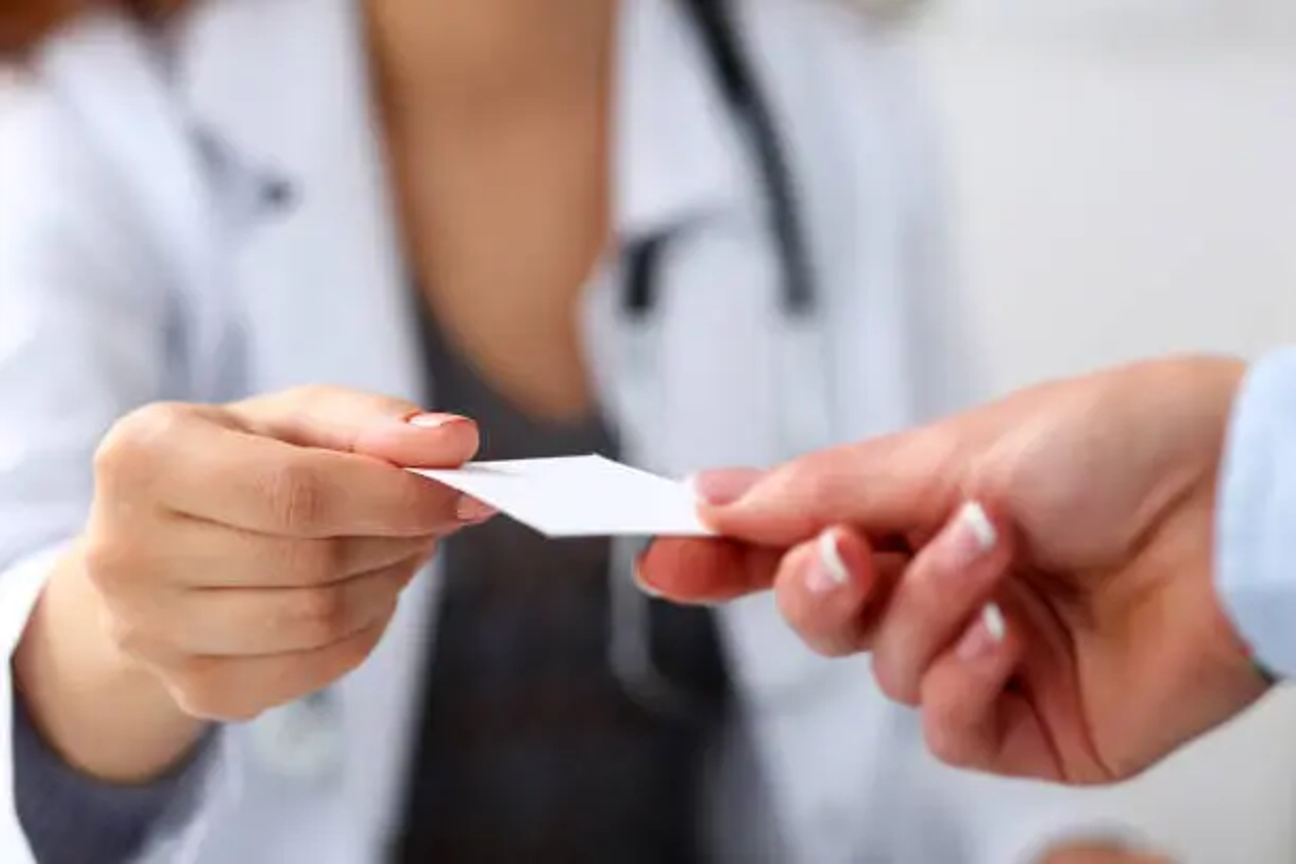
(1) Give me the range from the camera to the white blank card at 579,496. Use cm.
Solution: 56.4cm or so.
